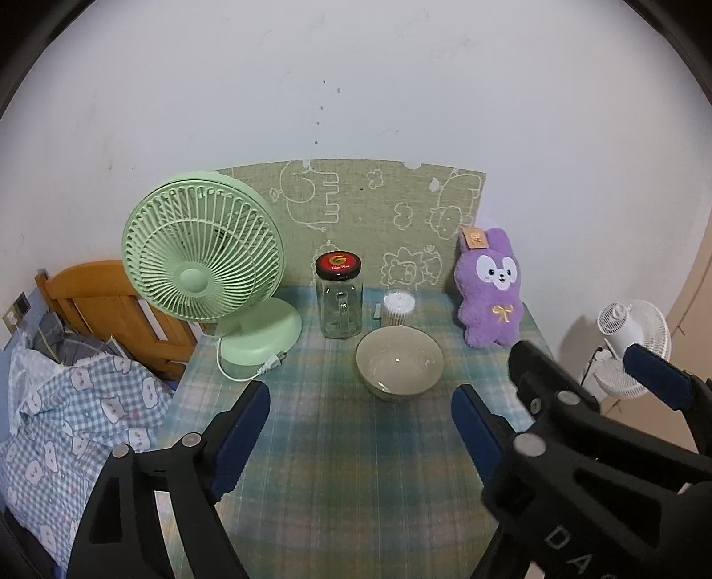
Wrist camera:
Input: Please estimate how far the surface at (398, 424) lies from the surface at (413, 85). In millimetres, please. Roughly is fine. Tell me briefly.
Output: It's about 520 mm.
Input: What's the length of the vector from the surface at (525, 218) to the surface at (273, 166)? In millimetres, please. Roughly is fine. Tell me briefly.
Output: Around 494 mm.
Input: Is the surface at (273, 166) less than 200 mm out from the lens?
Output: No
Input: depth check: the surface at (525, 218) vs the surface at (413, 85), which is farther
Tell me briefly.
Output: The more distant is the surface at (525, 218).
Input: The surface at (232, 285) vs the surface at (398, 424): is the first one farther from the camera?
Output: No
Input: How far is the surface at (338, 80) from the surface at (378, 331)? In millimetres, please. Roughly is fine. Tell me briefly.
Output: roughly 406 mm
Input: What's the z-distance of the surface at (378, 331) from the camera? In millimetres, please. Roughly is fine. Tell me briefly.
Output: 408 mm or so.
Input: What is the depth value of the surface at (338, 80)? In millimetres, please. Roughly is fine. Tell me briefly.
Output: Around 316 mm.
